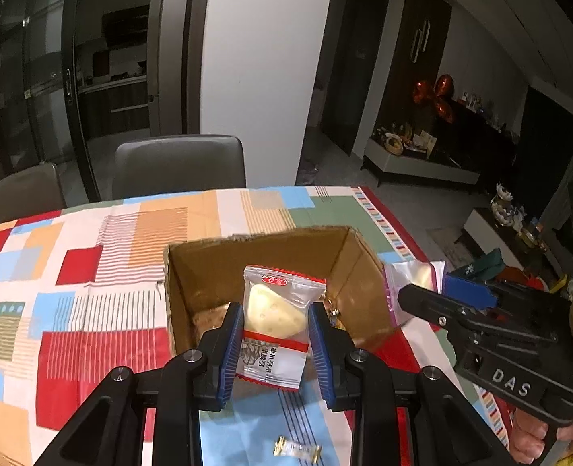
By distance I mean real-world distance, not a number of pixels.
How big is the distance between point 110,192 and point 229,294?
194.1 cm

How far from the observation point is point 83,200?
1265 mm

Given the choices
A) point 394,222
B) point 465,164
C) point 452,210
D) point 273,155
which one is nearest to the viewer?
point 394,222

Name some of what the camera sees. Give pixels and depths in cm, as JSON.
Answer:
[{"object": "red seal", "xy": [275, 315], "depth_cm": 11.7}, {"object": "open cardboard box", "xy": [214, 255], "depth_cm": 27.1}]

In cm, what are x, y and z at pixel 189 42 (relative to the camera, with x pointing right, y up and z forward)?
(-43.7, 90.5, 84.3)

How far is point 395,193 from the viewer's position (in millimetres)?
2360

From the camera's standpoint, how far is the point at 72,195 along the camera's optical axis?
126.1 centimetres

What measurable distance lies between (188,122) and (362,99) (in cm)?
212.0

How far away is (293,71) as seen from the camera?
1104mm

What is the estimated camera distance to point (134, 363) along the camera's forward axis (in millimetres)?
265

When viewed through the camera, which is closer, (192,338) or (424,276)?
(424,276)

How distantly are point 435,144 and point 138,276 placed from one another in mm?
3060

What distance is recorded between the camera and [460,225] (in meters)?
2.19

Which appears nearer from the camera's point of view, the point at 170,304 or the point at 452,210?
the point at 170,304

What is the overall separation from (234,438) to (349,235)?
30.6 cm

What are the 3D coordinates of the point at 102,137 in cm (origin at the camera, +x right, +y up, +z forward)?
(-242.2, 131.7, 244.7)

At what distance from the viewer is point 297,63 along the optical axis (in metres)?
1.07

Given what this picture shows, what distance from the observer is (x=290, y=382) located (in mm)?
107
